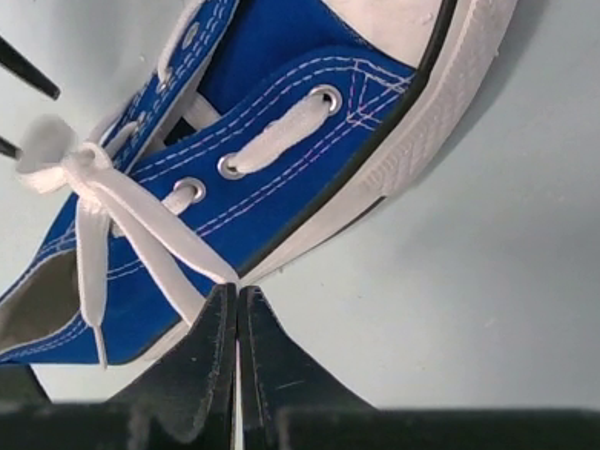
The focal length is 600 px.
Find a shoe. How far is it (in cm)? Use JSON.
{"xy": [330, 59], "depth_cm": 16.0}
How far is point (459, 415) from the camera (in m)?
0.034
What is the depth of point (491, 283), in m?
0.182
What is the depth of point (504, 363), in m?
0.183
